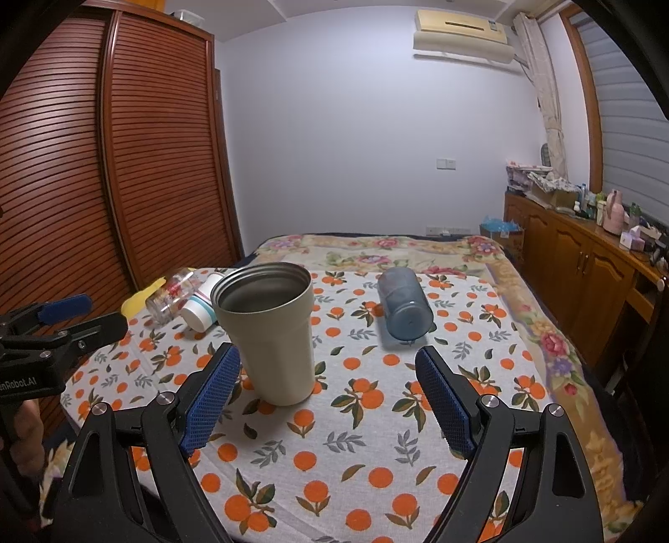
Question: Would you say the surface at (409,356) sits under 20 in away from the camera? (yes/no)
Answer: Yes

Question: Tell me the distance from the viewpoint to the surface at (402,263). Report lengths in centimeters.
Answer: Approximately 117.0 cm

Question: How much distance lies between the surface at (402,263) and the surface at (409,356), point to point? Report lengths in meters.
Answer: Approximately 0.918 m

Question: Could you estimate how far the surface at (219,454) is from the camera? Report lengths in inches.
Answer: Approximately 7.4 in

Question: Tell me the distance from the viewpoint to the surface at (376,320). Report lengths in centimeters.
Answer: Approximately 37.1 cm

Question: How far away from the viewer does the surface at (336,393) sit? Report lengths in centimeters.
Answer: Approximately 26.1 cm

